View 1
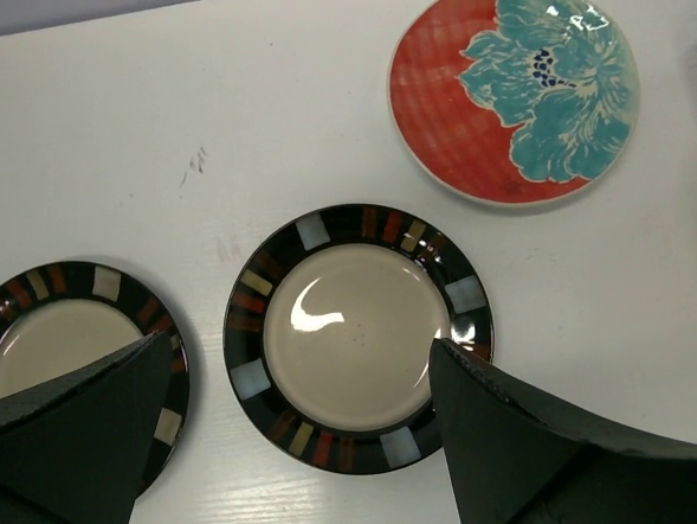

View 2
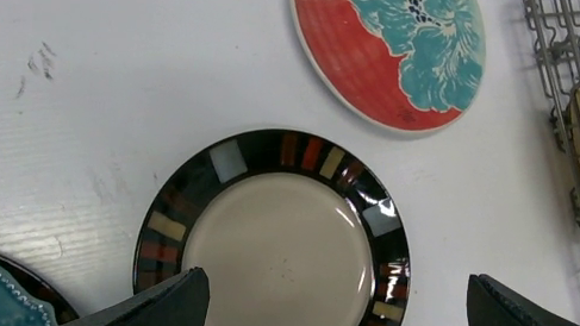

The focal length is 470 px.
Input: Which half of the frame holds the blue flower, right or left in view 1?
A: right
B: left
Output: A
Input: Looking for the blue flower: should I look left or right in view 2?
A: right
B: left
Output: A
